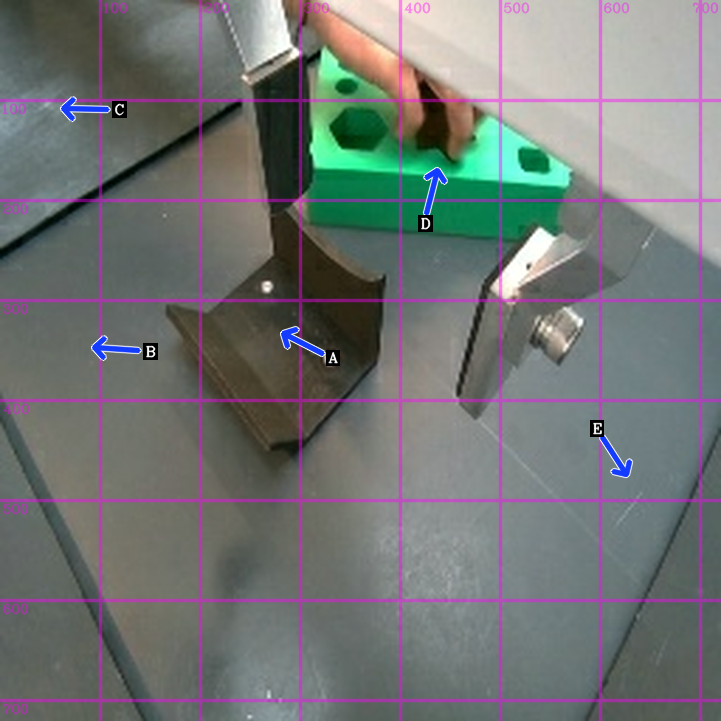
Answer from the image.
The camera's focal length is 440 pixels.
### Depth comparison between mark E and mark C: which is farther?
mark C

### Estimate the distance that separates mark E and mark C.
0.533 metres

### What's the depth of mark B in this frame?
0.351 metres

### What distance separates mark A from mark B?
0.153 metres

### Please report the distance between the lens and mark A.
0.351 metres

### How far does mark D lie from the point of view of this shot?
0.375 metres

